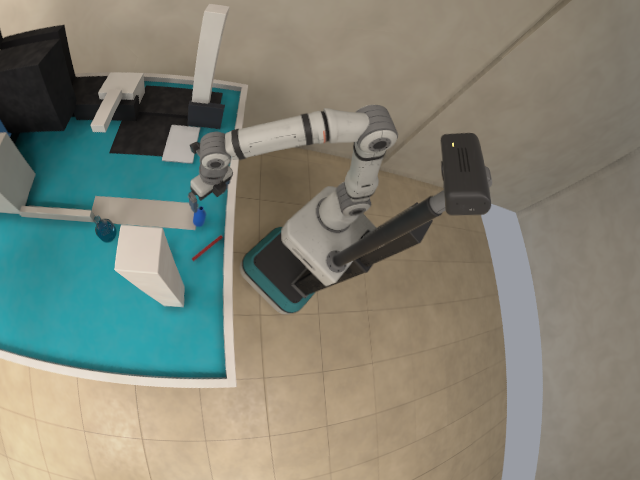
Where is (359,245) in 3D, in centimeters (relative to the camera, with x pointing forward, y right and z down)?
(86.2, 12.7, 1.8)

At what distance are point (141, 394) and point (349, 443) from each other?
1585 mm

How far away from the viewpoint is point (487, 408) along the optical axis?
2418 millimetres

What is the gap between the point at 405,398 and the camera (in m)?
2.046

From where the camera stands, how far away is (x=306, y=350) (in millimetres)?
1862

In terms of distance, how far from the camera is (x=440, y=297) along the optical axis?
8.486 feet

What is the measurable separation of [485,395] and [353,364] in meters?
2.020

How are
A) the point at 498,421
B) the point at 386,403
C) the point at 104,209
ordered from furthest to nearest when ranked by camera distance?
the point at 498,421
the point at 386,403
the point at 104,209

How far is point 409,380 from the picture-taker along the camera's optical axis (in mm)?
2122

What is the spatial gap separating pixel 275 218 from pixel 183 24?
157.0cm

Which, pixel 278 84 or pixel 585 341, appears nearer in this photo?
pixel 278 84

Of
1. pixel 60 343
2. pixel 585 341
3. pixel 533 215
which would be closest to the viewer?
pixel 60 343

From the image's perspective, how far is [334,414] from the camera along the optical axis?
1766mm

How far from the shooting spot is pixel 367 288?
2250 millimetres

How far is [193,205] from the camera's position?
669 millimetres

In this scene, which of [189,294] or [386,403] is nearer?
[189,294]

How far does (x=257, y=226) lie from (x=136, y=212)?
1.226m

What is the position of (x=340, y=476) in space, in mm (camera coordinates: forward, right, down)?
(1580, 165, 1900)

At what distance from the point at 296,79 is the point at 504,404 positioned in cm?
437.1

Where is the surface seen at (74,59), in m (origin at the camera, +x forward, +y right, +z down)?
(0.994, -1.691, -1.243)

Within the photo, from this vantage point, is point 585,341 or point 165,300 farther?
point 585,341

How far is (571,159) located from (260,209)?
3986 mm

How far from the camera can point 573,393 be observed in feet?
8.285
